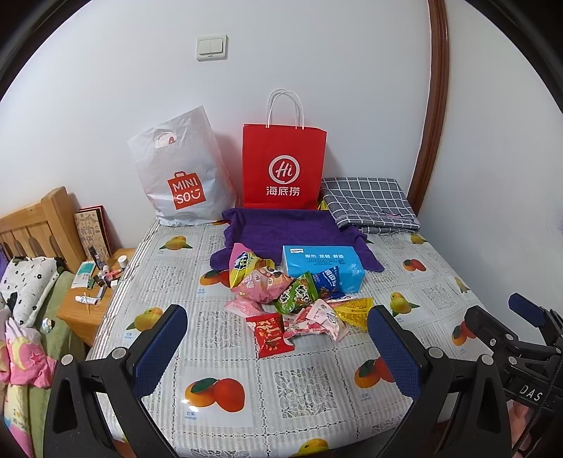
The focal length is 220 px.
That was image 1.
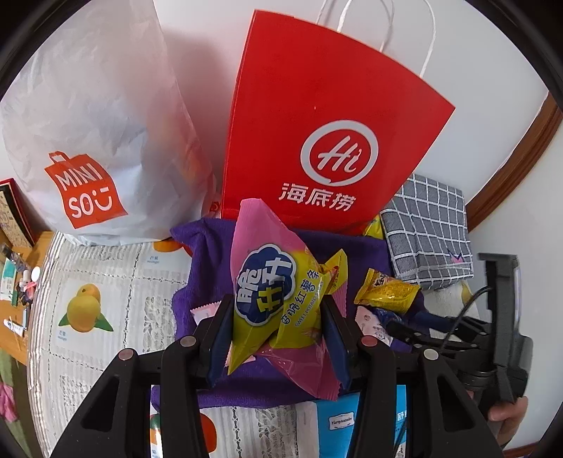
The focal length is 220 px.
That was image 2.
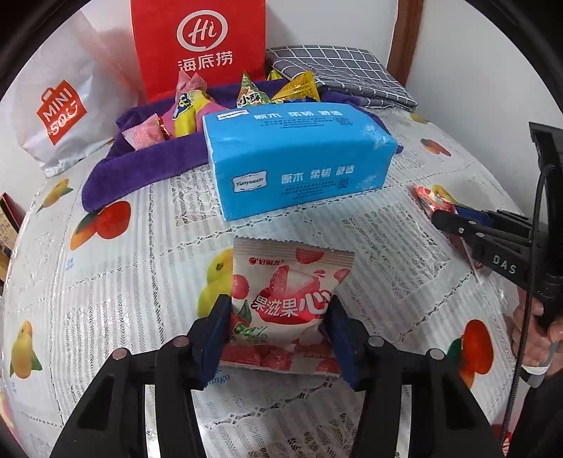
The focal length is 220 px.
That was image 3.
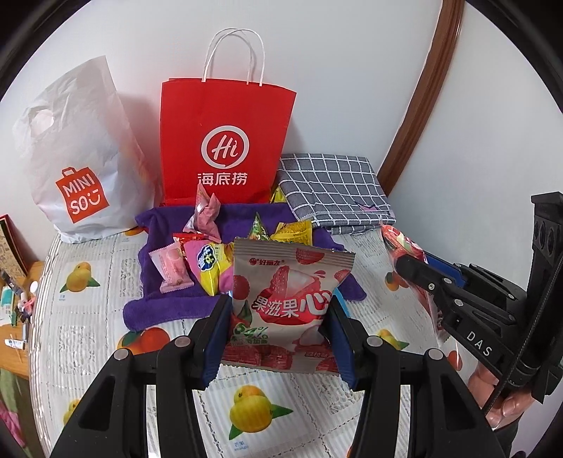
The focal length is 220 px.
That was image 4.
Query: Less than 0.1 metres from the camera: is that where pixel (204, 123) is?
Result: No
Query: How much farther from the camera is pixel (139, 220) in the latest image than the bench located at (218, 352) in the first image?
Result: 0.046 metres
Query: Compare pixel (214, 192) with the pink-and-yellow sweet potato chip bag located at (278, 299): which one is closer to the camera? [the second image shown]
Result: The pink-and-yellow sweet potato chip bag located at (278, 299)
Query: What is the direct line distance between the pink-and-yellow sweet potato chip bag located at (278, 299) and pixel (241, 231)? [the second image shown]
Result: 0.046 metres
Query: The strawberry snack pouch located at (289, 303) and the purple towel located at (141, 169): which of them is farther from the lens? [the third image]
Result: The purple towel
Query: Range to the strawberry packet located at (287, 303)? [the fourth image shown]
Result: 0.095 metres
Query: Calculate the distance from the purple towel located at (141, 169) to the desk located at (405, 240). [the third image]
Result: 0.253 metres
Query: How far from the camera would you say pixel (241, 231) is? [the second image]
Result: 0.120 metres
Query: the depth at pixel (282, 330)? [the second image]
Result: 0.094 metres
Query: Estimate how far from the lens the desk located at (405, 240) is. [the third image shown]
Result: 0.157 metres
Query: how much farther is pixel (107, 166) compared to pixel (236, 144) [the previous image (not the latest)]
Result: 0.029 metres
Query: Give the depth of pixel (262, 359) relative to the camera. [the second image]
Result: 0.212 metres
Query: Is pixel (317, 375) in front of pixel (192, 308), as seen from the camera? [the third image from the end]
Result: Yes
